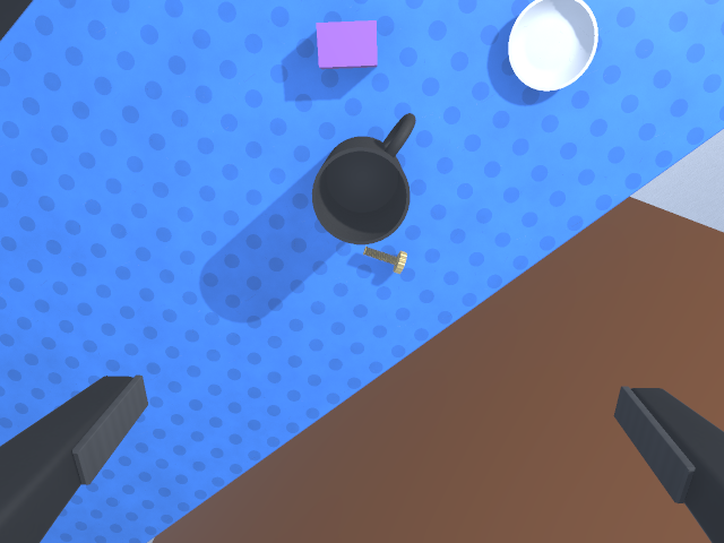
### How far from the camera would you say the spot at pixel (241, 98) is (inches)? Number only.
17.8

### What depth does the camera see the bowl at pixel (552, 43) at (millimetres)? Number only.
429

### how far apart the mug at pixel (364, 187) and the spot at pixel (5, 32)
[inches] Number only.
28.4

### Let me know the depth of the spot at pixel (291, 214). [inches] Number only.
19.4

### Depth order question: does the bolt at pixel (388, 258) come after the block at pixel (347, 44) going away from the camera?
Yes.

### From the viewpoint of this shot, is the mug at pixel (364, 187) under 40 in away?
Yes.

